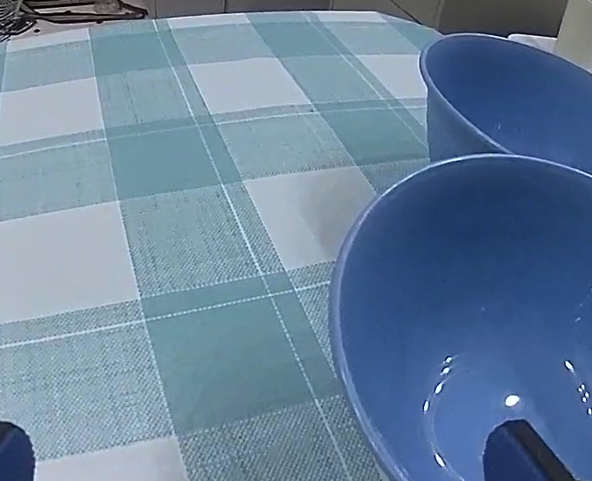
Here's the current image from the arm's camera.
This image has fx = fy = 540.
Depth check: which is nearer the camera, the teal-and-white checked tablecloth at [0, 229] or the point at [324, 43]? The teal-and-white checked tablecloth at [0, 229], it seems.
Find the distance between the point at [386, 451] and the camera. 12.5 centimeters.
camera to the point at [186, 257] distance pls Roughly 27.0 centimeters.
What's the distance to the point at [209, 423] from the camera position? 20.9 centimeters from the camera.
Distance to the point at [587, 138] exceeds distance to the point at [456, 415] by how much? The point at [587, 138] is 11.9 centimeters farther back.
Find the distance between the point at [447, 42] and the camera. Roughly 30.7 centimeters.
